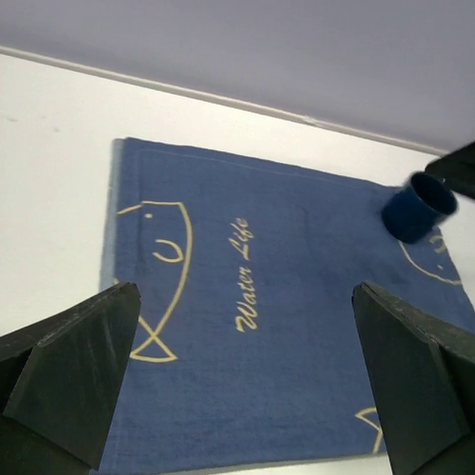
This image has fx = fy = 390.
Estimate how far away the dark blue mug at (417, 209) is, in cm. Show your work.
Actual span ≈ 7.3 cm
Edges: (399, 191), (433, 225)
Span in the image = √((433 − 399)² + (225 − 191)²) = 48 px
Distance from the camera = focal length × actual span ÷ span in the image = 390 × 7.3 ÷ 48 = 59.3 cm
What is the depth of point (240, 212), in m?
0.53
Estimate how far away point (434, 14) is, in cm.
61.6
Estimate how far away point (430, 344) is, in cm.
8.5
